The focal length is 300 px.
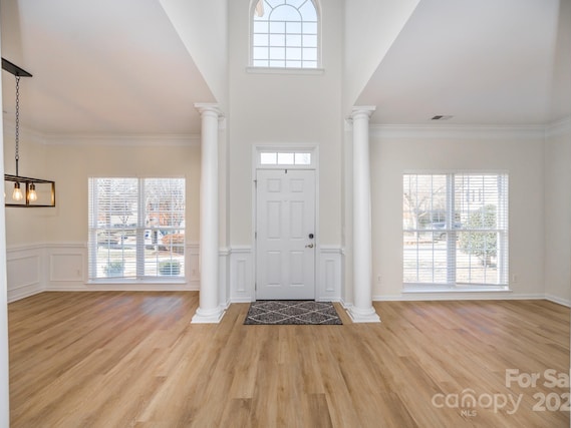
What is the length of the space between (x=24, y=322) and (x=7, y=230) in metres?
1.76

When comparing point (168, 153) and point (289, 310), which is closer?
point (289, 310)

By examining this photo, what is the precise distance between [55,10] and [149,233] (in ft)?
12.8

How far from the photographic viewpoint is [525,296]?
4839 millimetres

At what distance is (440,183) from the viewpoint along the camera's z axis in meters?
4.87

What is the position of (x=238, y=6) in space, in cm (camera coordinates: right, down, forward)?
(-76, -336, 479)

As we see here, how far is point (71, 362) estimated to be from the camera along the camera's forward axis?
2.88 metres

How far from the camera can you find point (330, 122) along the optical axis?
15.8ft

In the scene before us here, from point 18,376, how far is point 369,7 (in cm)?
499

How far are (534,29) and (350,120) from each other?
2288mm

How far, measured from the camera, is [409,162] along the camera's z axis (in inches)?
191

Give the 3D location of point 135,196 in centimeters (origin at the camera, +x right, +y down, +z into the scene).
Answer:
(-271, -31, 540)

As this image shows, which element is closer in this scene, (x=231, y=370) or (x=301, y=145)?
(x=231, y=370)

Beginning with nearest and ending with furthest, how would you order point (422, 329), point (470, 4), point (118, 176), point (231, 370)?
1. point (470, 4)
2. point (231, 370)
3. point (422, 329)
4. point (118, 176)

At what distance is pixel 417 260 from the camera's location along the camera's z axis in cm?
487

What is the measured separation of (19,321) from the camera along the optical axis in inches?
155

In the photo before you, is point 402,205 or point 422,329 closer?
point 422,329

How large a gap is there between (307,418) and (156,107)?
3.89m

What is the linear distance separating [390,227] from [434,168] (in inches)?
47.3

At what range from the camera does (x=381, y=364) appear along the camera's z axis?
281 centimetres

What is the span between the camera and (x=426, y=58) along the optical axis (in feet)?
8.82

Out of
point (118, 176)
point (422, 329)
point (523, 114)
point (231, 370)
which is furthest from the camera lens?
point (118, 176)

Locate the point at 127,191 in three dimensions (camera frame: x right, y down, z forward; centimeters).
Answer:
(-286, -40, 540)
